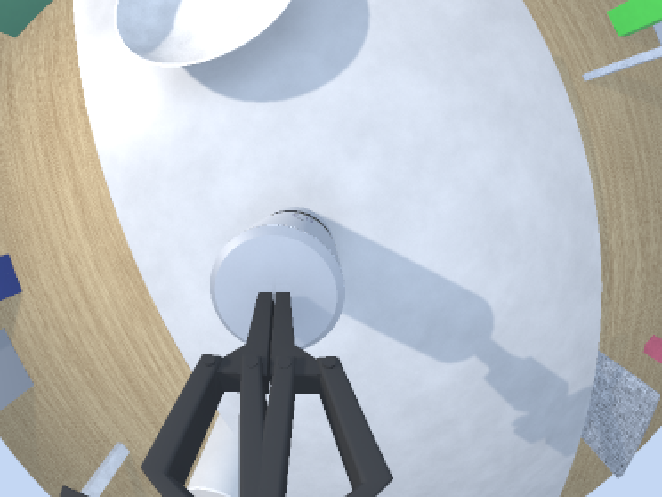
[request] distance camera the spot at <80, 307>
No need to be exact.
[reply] about 43 in
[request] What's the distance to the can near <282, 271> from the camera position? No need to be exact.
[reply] about 5 in
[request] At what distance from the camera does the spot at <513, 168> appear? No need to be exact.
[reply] about 10 in
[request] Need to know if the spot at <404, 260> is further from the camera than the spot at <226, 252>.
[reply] yes
